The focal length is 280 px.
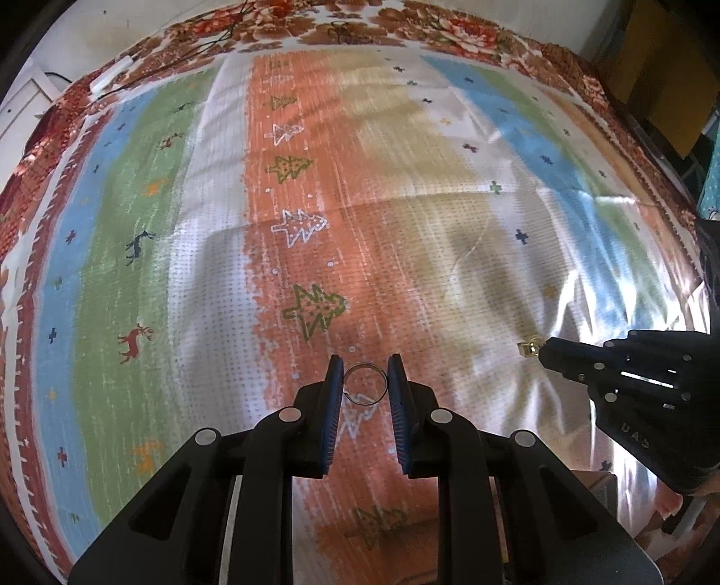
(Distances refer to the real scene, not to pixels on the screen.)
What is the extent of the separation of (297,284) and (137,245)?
15.2cm

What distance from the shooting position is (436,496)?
0.450 feet

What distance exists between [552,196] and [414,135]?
6.67 inches

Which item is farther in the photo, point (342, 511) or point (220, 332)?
point (220, 332)

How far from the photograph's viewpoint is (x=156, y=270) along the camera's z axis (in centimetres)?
16.8

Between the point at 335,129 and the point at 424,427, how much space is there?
279mm

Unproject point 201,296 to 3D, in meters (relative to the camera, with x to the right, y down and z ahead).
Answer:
(-0.112, 0.000, 0.167)

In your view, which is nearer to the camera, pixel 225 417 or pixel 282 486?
pixel 282 486

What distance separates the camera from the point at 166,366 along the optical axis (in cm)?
14.4

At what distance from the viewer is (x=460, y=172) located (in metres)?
0.238

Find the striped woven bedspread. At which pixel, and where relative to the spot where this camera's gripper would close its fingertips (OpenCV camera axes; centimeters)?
(405, 234), offset (3.1, -8.3, 7.5)

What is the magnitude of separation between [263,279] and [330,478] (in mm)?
135

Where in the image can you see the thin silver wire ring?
(365,384)

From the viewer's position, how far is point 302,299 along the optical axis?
0.178 metres

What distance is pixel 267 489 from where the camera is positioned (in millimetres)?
49

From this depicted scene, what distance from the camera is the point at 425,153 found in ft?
0.801

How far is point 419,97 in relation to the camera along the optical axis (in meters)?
0.296

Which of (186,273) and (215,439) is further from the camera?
(186,273)

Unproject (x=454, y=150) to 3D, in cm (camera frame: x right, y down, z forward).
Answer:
(9.5, -15.6, 25.2)
